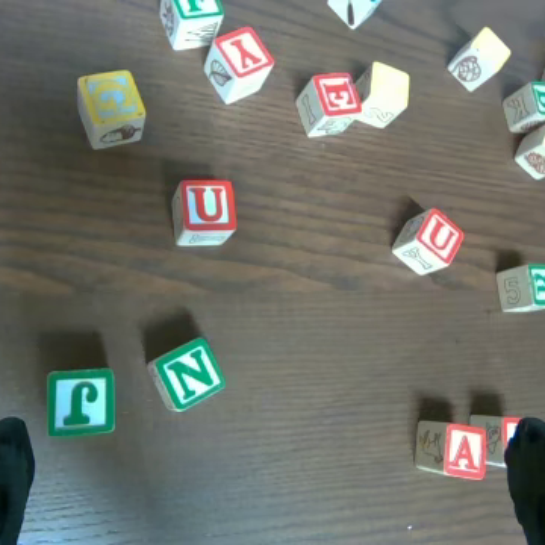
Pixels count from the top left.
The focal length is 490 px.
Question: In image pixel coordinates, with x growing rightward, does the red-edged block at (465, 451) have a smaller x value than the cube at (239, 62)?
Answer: No

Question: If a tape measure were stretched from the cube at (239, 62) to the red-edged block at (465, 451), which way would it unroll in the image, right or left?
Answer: Right

